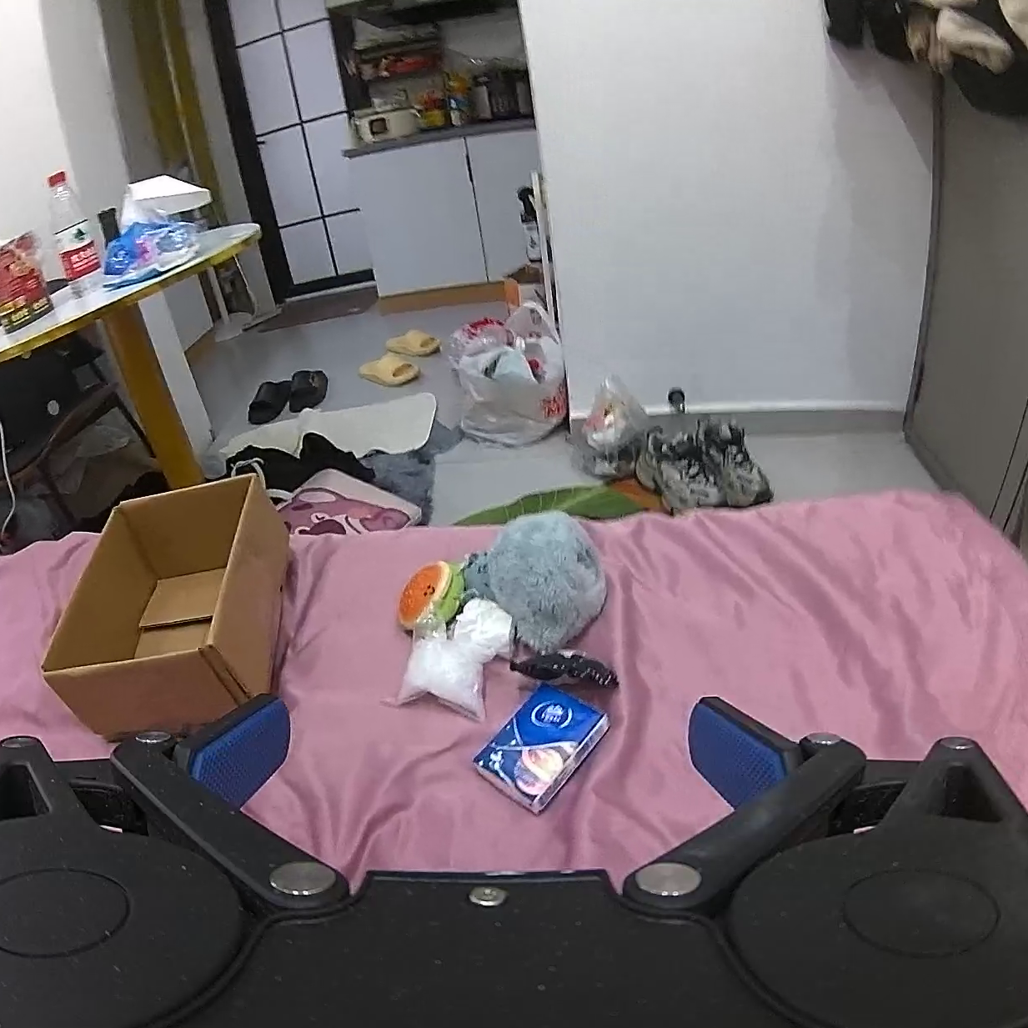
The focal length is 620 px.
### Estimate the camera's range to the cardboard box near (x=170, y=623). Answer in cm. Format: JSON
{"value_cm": 50.6}

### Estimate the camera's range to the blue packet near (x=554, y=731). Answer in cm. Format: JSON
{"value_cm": 36.6}

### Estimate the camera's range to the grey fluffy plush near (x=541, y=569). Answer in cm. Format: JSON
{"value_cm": 41.7}

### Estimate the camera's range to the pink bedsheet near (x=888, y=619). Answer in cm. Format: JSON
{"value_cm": 39.0}

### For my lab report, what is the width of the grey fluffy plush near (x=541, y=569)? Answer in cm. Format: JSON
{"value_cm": 9.0}

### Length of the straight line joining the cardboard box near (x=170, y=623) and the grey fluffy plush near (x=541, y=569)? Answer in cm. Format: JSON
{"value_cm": 33.7}

